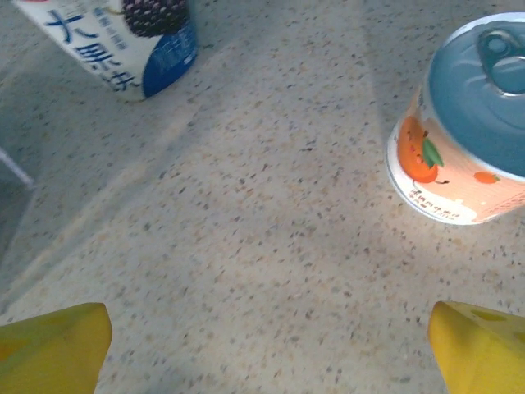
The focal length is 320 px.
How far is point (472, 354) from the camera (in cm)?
7.5
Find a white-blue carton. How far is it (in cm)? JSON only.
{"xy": [123, 41], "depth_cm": 16.0}
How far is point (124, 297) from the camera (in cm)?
16.8
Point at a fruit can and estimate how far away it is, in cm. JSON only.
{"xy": [467, 139], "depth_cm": 11.7}
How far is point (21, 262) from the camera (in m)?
0.179
